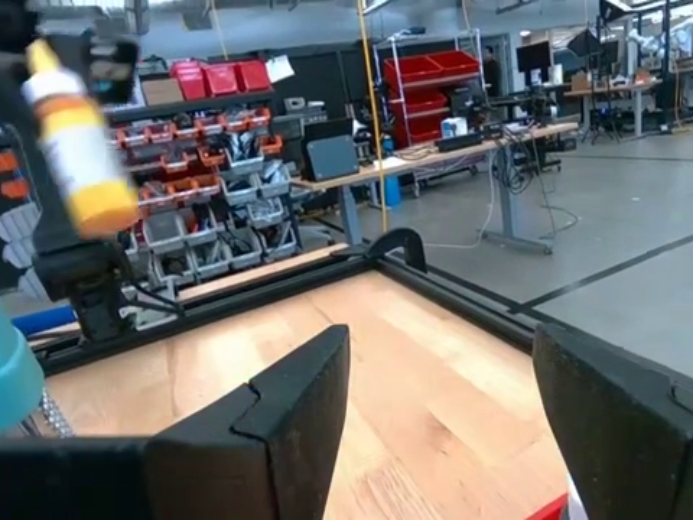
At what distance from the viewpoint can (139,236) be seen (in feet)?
6.884

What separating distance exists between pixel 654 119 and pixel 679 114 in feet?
0.892

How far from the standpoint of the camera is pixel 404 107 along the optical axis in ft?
15.693

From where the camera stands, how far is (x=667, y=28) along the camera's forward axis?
194.31 inches

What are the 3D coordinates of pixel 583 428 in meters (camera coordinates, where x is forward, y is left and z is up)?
(0.078, -0.042, -0.030)

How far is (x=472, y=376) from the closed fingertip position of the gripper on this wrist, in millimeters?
314

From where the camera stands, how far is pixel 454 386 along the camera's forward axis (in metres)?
0.389

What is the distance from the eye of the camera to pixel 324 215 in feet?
14.027

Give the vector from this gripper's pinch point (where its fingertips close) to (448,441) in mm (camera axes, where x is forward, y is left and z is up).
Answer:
(221, -51, -111)

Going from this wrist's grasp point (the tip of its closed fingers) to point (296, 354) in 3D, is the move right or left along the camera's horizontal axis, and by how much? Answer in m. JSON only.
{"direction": "left", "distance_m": 0.031}

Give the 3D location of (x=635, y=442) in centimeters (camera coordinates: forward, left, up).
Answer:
(6.4, -4.2, -2.7)

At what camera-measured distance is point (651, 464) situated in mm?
60

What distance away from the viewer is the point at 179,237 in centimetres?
211.1

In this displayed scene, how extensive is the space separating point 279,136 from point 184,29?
10.942 ft

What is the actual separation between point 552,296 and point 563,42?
14.414 ft

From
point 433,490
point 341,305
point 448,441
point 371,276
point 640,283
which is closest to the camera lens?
point 433,490

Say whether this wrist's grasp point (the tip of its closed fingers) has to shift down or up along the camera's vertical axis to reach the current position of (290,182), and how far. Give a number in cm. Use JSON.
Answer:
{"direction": "up", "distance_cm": 38.2}

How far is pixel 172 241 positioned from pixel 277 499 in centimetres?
217.5

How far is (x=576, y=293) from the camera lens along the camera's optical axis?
2257 millimetres

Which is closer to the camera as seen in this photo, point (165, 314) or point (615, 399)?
point (615, 399)

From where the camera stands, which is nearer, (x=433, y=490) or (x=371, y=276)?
(x=433, y=490)

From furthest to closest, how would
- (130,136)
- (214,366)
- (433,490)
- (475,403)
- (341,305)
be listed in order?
(130,136), (341,305), (214,366), (475,403), (433,490)

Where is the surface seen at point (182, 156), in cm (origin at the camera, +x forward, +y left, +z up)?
(213.0, 71.3, 45.4)

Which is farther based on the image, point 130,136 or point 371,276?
point 130,136

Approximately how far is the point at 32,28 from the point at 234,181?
1.871 meters

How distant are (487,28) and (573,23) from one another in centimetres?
112.4

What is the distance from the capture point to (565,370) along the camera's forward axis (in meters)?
0.085
